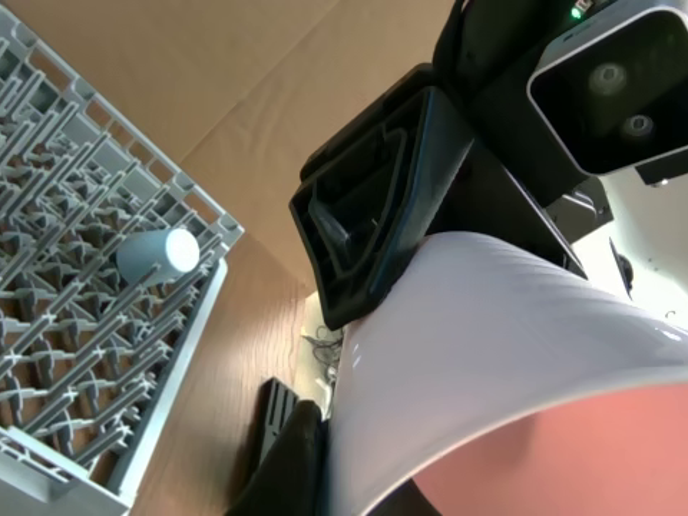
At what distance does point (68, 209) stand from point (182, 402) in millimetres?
292

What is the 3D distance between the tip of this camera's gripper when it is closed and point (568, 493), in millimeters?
61

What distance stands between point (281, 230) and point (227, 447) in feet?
1.665

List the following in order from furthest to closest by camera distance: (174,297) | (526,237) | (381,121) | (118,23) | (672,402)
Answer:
(118,23) → (174,297) → (526,237) → (381,121) → (672,402)

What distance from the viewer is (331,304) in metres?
0.116

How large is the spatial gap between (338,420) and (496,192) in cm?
11.1

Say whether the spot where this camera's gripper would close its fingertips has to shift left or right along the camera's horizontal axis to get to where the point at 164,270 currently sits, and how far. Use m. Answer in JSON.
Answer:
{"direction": "left", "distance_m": 0.223}

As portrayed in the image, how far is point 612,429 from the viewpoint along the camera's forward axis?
10.1 cm

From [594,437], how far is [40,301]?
0.550m

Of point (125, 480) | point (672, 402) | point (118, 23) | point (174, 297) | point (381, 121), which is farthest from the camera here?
point (118, 23)

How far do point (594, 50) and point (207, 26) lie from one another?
80.5 cm

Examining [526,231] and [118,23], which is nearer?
[526,231]

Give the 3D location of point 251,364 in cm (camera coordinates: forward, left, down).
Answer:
(74.2, 14.9, 17.1)

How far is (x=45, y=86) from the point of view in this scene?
64.2 centimetres

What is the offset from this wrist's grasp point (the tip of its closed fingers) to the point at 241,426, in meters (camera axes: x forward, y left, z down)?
(0.546, 0.139, 0.200)

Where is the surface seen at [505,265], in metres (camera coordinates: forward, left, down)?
(0.098, -0.033, 0.002)

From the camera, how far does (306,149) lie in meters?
0.916

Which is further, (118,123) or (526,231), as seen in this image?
(118,123)

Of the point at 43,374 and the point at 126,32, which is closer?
the point at 43,374

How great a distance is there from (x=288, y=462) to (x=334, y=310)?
5.0 cm

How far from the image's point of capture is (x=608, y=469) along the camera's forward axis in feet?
0.334

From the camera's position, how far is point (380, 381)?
7.5 cm

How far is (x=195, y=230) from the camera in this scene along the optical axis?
0.756 meters

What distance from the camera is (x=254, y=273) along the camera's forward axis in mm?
923

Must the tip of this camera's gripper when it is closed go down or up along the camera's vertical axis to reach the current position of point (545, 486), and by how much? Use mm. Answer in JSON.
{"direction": "down", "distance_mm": 21}

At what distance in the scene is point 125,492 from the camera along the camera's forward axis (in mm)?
430

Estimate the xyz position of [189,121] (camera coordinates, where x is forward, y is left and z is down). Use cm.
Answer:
(87.8, 29.4, -26.1)
